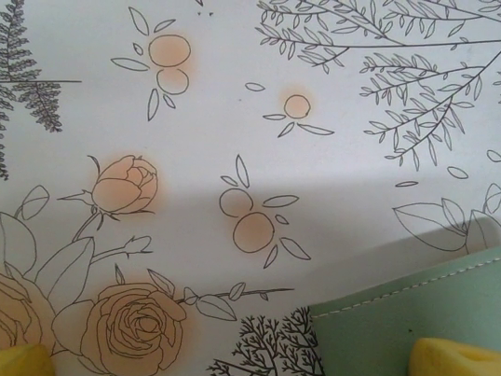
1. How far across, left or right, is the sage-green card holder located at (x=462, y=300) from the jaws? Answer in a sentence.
Seen from the wrist camera, the sage-green card holder is offset from the fingertips by 6.3 cm to the right.
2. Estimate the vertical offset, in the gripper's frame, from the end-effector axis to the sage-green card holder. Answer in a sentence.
From the hand camera's perspective, the sage-green card holder is offset from the gripper centerline by 1.1 cm up.
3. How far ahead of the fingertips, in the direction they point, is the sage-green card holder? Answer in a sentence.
Measured along the approach axis, the fingertips are short of the sage-green card holder by 0.9 cm.
